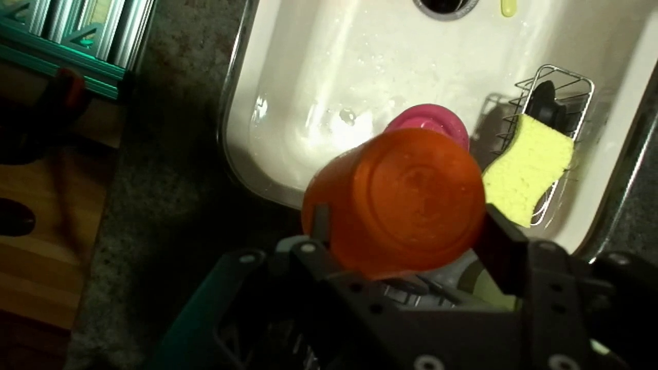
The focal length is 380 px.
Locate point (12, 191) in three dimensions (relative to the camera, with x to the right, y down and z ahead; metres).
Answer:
(-1.084, 0.017, 1.283)

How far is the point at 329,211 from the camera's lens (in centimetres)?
15.5

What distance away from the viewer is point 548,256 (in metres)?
0.118

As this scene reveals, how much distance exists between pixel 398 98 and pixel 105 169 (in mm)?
1116

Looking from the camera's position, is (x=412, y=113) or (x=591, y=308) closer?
(x=591, y=308)

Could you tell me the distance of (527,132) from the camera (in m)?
0.422

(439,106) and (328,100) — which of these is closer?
(439,106)

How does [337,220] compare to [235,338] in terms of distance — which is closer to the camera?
[235,338]

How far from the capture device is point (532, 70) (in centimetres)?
56.8

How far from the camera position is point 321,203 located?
0.166 m

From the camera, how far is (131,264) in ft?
1.256

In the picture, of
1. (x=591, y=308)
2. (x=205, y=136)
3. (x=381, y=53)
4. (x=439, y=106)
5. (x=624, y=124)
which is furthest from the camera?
(x=381, y=53)

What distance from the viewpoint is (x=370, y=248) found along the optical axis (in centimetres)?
14.0

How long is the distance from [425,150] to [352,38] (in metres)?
0.484

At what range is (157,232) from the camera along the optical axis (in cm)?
38.0

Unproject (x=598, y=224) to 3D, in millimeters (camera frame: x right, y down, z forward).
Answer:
(280, 40, 397)

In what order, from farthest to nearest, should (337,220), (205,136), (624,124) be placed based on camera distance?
(624,124) > (205,136) > (337,220)

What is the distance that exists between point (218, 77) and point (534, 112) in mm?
357

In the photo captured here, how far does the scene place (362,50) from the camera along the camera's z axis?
0.576 meters

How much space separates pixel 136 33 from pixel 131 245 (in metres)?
0.233

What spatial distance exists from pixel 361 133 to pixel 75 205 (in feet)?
3.839

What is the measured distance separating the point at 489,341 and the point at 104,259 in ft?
1.313

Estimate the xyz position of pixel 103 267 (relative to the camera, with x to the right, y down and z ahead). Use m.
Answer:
(-0.232, 0.082, 0.383)
